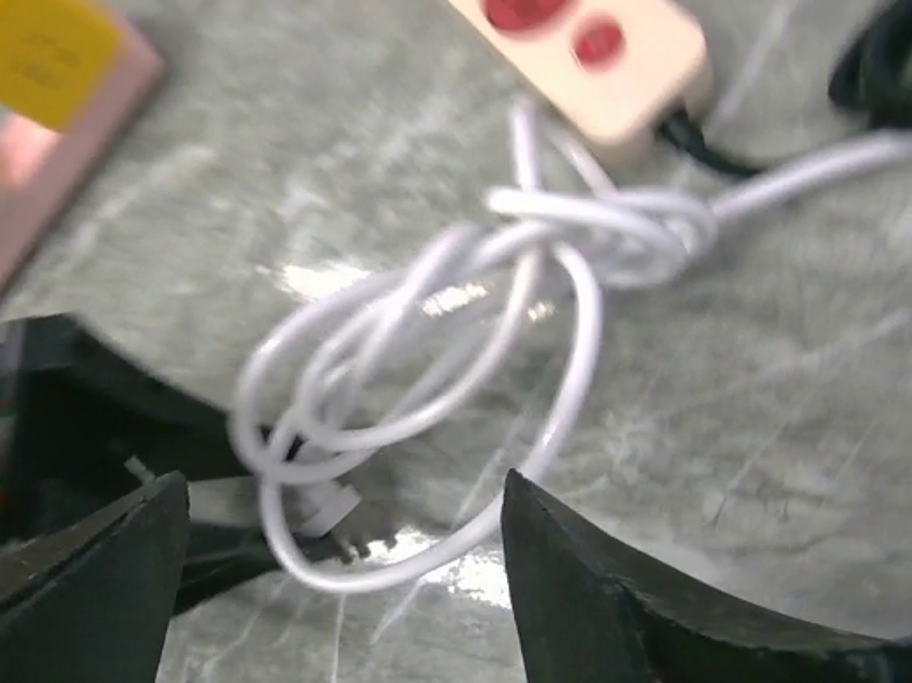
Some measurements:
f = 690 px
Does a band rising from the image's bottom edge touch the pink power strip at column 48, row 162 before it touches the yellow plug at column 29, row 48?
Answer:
yes
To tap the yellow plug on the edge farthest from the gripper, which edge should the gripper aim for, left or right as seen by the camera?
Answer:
left
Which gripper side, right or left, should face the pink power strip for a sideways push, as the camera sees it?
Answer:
left
